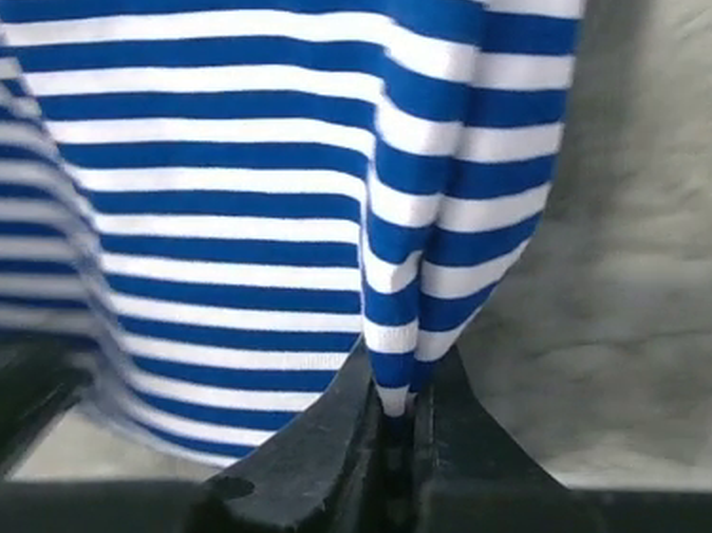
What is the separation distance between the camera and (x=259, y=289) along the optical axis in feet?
0.522

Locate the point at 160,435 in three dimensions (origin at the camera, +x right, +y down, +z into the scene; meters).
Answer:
(-0.048, 0.042, 0.192)

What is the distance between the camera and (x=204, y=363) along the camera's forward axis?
17.4 cm

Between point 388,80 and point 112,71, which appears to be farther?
point 112,71

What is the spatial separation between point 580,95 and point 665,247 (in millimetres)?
29

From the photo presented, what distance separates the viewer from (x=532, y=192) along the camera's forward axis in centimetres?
11.3

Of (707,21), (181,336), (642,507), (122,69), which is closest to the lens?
(642,507)

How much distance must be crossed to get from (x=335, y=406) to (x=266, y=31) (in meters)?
0.069

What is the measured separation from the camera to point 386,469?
0.099m

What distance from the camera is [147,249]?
167 mm

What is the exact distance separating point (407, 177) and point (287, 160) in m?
0.043

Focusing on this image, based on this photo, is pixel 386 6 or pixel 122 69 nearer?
pixel 386 6

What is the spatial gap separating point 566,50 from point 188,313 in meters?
0.102

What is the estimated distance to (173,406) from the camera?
0.605ft

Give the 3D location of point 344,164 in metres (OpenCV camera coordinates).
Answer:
(-0.002, -0.019, 0.138)

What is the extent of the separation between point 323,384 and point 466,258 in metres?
0.059

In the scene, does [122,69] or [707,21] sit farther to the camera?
[122,69]

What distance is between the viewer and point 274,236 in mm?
152

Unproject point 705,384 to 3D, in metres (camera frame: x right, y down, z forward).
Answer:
(0.060, 0.020, 0.124)

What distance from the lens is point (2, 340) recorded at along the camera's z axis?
0.187 metres

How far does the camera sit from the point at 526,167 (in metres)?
0.110

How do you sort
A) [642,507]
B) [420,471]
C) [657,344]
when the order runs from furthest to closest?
1. [657,344]
2. [420,471]
3. [642,507]
